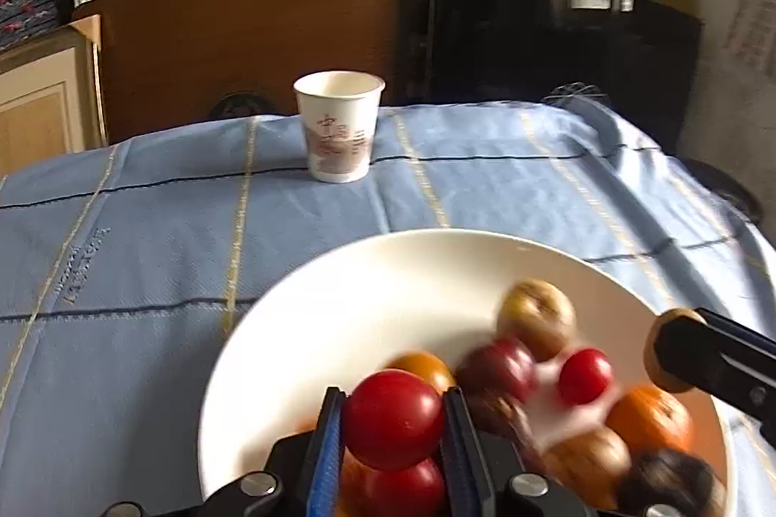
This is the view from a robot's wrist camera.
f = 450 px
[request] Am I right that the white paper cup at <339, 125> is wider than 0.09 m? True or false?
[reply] False.
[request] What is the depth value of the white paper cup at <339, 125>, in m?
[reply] The estimated depth of the white paper cup at <339, 125> from the camera is 0.333 m.
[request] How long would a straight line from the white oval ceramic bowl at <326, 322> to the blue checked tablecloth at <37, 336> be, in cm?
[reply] The direct distance between the white oval ceramic bowl at <326, 322> and the blue checked tablecloth at <37, 336> works out to 20.4 cm.
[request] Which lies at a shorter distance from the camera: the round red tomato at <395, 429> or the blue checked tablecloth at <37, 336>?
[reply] The round red tomato at <395, 429> and the blue checked tablecloth at <37, 336> differ in depth, and the closer of them is the round red tomato.
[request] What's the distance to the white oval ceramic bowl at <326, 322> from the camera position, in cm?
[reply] The estimated depth of the white oval ceramic bowl at <326, 322> from the camera is 23.5 cm.
